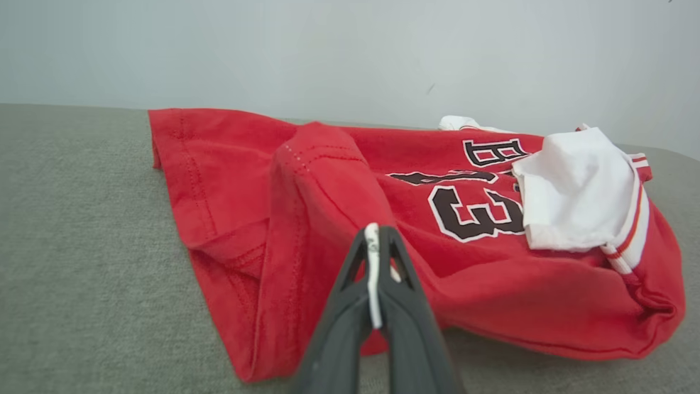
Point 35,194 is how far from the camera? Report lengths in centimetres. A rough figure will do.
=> 19 centimeters
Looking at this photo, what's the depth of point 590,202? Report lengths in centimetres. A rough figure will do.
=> 20 centimeters
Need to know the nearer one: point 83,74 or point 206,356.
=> point 206,356
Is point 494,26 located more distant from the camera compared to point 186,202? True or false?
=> true
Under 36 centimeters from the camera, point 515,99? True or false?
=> false
